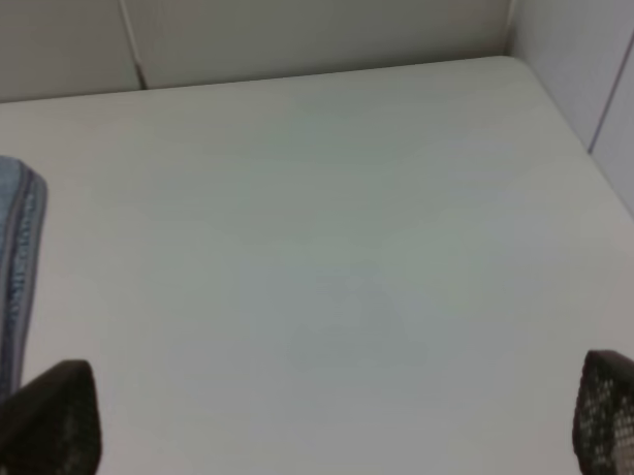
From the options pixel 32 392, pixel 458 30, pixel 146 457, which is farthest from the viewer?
pixel 458 30

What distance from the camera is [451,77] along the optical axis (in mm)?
661

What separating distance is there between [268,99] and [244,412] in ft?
1.148

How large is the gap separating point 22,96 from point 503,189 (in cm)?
50.8

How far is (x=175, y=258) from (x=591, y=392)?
409mm

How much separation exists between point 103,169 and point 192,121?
0.331 feet

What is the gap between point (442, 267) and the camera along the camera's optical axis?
1.565 ft

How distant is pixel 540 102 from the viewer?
62.3cm

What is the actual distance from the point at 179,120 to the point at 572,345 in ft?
1.337

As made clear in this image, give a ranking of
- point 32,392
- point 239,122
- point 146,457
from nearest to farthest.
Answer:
1. point 32,392
2. point 146,457
3. point 239,122

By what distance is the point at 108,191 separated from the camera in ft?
1.783

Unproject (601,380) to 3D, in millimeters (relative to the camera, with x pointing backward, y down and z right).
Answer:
(-106, 24, 47)

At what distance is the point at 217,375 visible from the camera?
41.6 centimetres

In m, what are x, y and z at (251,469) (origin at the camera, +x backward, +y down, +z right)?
(-0.373, 0.137, -0.039)

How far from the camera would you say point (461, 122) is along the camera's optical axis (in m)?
0.605

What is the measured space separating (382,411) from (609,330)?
170 millimetres

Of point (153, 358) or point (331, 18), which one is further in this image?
point (331, 18)

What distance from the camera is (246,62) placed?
0.701 m

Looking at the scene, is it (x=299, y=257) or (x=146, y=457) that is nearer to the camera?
(x=146, y=457)

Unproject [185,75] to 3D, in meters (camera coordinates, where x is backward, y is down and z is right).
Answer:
(-0.700, -0.179, -0.145)

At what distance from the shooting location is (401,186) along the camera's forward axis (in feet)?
1.778

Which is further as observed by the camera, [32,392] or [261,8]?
[261,8]

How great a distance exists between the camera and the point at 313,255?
48.8cm
